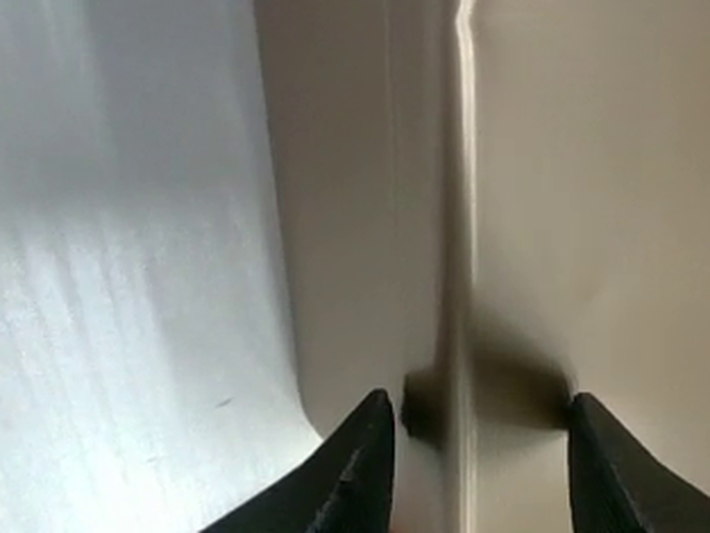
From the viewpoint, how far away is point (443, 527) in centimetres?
15.1

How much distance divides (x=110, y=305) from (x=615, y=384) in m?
0.095

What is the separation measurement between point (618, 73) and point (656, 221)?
2.8 centimetres

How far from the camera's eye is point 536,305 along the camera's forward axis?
131 millimetres

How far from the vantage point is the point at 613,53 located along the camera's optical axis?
0.381 ft

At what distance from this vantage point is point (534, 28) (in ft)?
0.358

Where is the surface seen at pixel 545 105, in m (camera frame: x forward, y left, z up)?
(0.115, -0.025, 0.021)

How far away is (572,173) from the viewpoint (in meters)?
0.122

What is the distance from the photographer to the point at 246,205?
0.584 ft

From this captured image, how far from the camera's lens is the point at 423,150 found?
0.117m

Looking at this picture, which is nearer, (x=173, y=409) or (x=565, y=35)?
(x=565, y=35)

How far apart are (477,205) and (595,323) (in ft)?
0.117

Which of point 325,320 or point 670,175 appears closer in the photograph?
point 670,175

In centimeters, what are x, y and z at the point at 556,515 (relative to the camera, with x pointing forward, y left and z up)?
(16.1, -3.7, -4.7)

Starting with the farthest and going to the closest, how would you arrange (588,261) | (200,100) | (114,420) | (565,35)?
1. (114,420)
2. (200,100)
3. (588,261)
4. (565,35)

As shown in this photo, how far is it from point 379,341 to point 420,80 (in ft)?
0.174

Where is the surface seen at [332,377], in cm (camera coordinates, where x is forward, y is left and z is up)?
(18.0, 0.4, -2.2)

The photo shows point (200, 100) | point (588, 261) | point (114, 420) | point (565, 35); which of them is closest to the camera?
point (565, 35)

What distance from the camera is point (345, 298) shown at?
0.525 feet

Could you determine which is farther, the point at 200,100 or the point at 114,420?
the point at 114,420

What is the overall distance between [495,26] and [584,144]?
0.024 metres

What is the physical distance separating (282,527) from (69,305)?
9.4cm

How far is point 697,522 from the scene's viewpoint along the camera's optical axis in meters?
0.086
